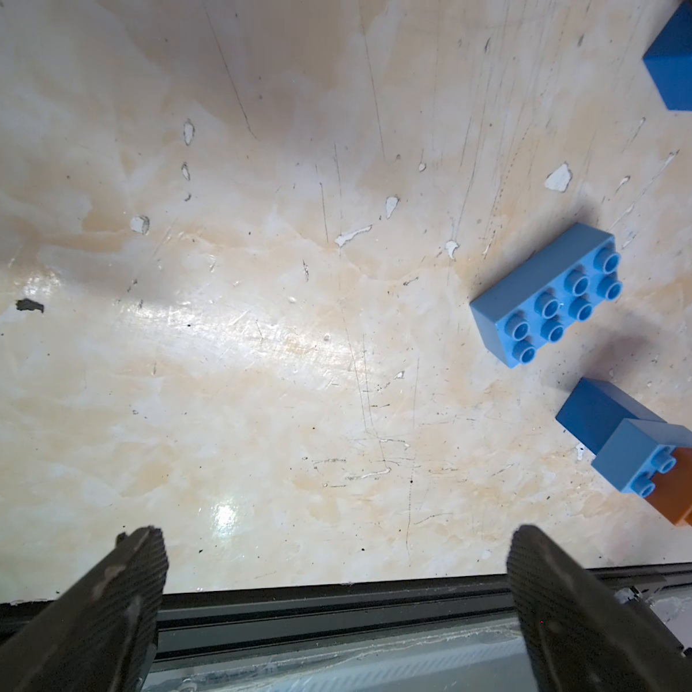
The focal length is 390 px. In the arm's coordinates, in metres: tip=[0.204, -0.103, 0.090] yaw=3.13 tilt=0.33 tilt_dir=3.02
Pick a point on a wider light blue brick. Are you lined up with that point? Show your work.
Wider light blue brick: pixel (552, 292)
Spot straight below the gripper: (268, 364)
Error right in the picture ≈ 0.125 m
Error up in the picture ≈ 0.021 m
Picture right, in the arm's axes = (cos(yaw), sin(yaw)) = (cos(3.13), sin(3.13)) = (-1.000, 0.012)
Picture up, in the arm's axes = (-sin(yaw), cos(yaw)) = (-0.012, -1.000)
Move = error right × picture right + error up × picture up = 0.125 × (-1.000, 0.012) + 0.021 × (-0.012, -1.000) = (-0.125, -0.019) m
New position = tip + move = (0.204, -0.103) + (-0.125, -0.019) = (0.079, -0.122) m
Distance to move = √((-0.125)² + (-0.019)²) = 0.126 m
Lined up (within 0.02 m)? 0.126 ≥ 0.02, so no
